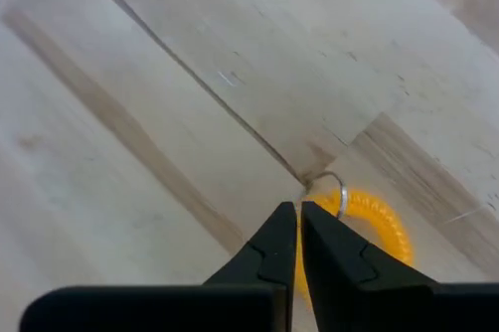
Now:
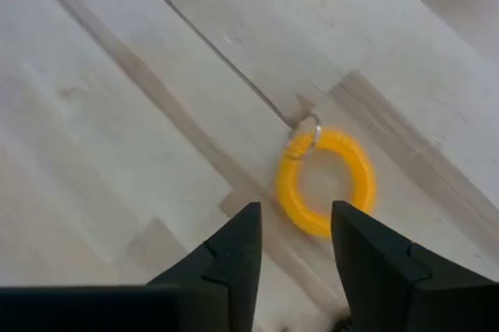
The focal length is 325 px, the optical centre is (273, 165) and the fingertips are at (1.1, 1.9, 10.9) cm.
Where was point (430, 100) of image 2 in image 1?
[480, 152]
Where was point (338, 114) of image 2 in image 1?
[363, 169]
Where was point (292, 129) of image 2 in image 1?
[306, 188]
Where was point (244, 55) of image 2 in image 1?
[244, 96]
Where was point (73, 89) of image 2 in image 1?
[34, 139]
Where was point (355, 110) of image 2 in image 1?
[384, 164]
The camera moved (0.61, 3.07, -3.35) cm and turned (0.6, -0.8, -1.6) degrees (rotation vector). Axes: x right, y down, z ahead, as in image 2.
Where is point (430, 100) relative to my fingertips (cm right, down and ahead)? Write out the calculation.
In image 1: (480, 152)
Lens distortion: small
Without the rotation = (480, 152) rotated by (-0.6, 0.8, 1.6) degrees = (487, 161)
Parallax in y = 161 − 100 = 61 px
Pixels from centre = 161 − 165 = -4 px
Depth = (focal length × move down − pixels from centre × move ahead) ÷ parallax = (325 × 3.07 − (-4) × (-3.35)) ÷ 61 = (997.75 − 13.4) ÷ 61 = 984.35 ÷ 61 = 16.1 cm
Right of the camera = (x − centre x) × depth ÷ focal length = (430 − 273) × 16.1 ÷ 325 = 7.8 cm
Down from the camera = (y − centre y) × depth ÷ focal length = (100 − 165) × 16.1 ÷ 325 = -3.2 cm
From the fingertips = (right, down, depth) − fingertips = (7.8, -3.2, 16.1) − (1.1, 1.9, 10.9) = (6.7, -5.1, 5.2) cm
Between the fingers? no
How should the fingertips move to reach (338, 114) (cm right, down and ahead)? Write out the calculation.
In image 1: (363, 169)
Lens distortion: small
Without the rotation = (363, 169) rotated by (-0.6, 0.8, 1.6) degrees = (368, 175)
Parallax in y = 175 − 114 = 61 px
Pixels from centre = 175 − 165 = 10 px
Depth = (focal length × move down − pixels from centre × move ahead) ÷ parallax = (325 × 3.07 − 10 × (-3.35)) ÷ 61 = (997.75 − (-33.5)) ÷ 61 = 1031.25 ÷ 61 = 16.9 cm
Right of the camera = (x − centre x) × depth ÷ focal length = (338 − 273) × 16.9 ÷ 325 = 3.4 cm
Down from the camera = (y − centre y) × depth ÷ focal length = (114 − 165) × 16.9 ÷ 325 = -2.7 cm
From the fingertips = (right, down, depth) − fingertips = (3.4, -2.7, 16.9) − (1.1, 1.9, 10.9) = (2.3, -4.6, 6.0) cm
Between the fingers? no
